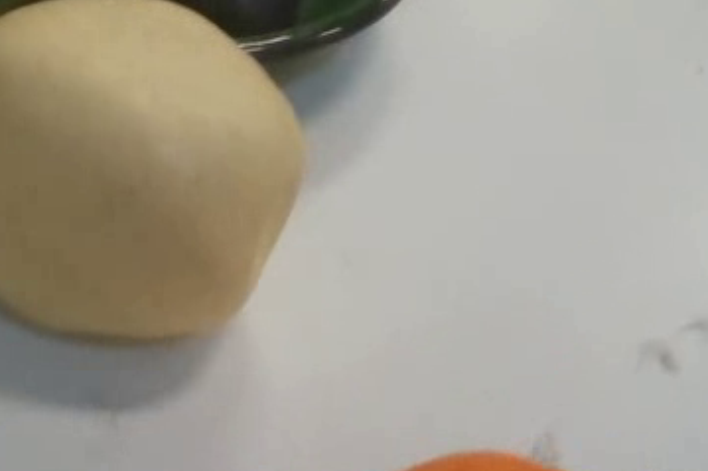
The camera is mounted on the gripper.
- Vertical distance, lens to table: 7.5 inches
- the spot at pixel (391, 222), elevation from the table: 0.0 inches
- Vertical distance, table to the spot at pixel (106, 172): 2.0 inches
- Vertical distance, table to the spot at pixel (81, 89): 2.4 inches
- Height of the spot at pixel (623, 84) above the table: 0.0 inches
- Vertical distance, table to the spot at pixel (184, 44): 2.4 inches
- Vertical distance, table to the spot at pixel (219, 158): 2.1 inches
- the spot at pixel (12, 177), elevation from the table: 1.7 inches
